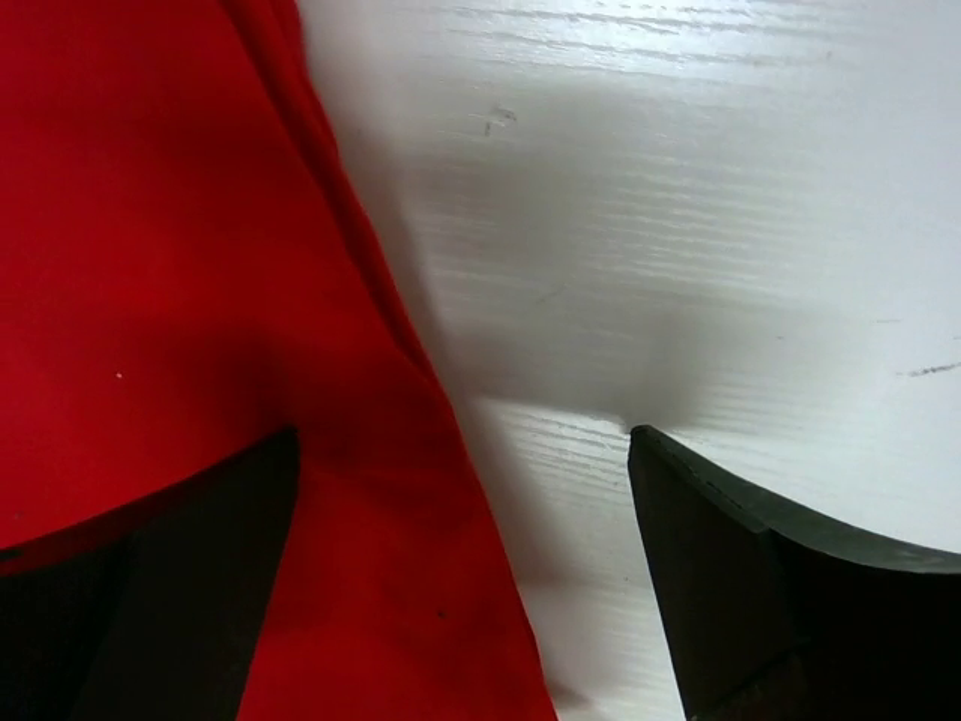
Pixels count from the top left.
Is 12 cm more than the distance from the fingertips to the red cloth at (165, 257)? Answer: yes
